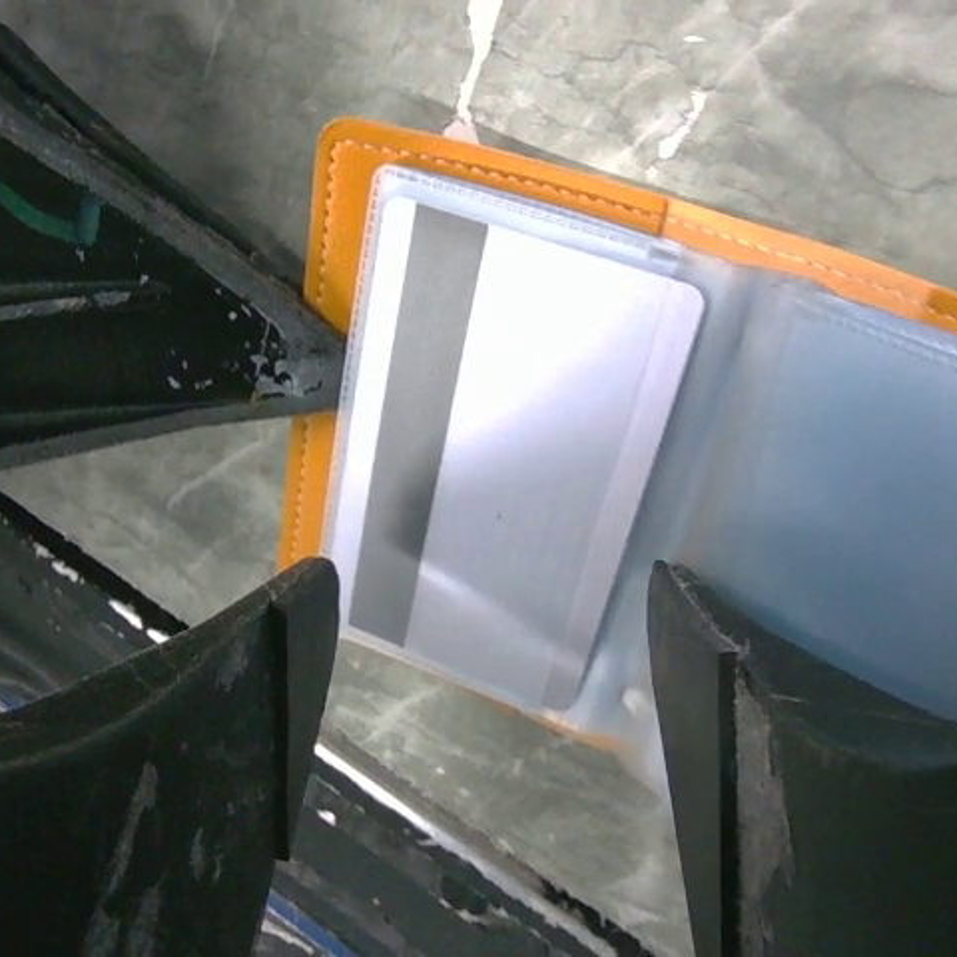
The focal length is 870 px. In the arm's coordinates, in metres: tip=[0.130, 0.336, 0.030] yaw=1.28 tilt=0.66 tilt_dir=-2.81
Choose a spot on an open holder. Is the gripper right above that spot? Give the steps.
Open holder: at (940, 319)
Spot straight below the gripper: (510, 564)
Offset right in the image ≈ 0.063 m
Offset up in the image ≈ 0.046 m
Image right, in the arm's axes = (cos(yaw), sin(yaw)) = (cos(1.28), sin(1.28)) = (0.287, 0.958)
Image up, in the arm's axes = (-sin(yaw), cos(yaw)) = (-0.958, 0.287)
Move = offset right · image right + offset up · image up = 0.063 · (0.287, 0.958) + 0.046 · (-0.958, 0.287) = (-0.026, 0.074) m
New position = tip + move = (0.130, 0.336) + (-0.026, 0.074) = (0.104, 0.410) m
Length of the move = √((-0.026)² + 0.074²) = 0.078 m
Lined up (within 0.02 m)? 0.078 ≥ 0.02, so no
